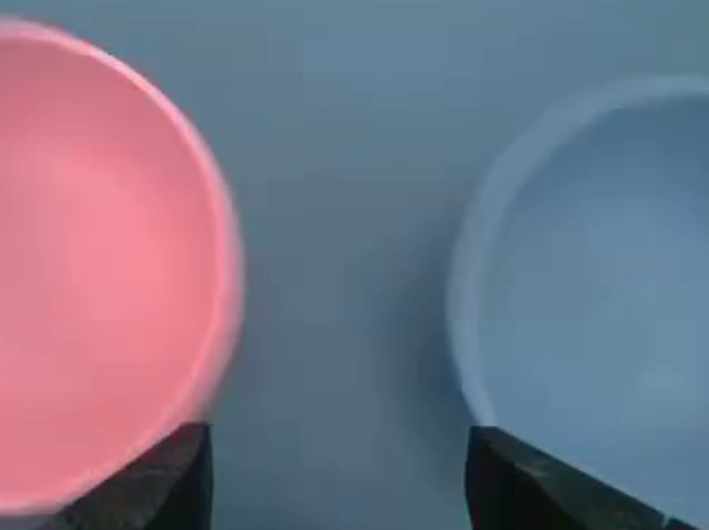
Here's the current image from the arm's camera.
Prompt: Would you say the pale blue bowl at (688, 294) is left or right of the gripper?
Response: right

Prompt: How far forward must the end effector still travel before its fingertips draw level with the pale blue bowl at (688, 294)?
Response: 199 mm

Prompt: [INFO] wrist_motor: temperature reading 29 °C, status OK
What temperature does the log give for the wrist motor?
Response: 29 °C

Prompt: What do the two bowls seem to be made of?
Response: They seem to be made of plastic.

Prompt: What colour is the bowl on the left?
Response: The bowl on the left is pink.

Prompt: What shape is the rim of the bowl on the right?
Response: Round and curved

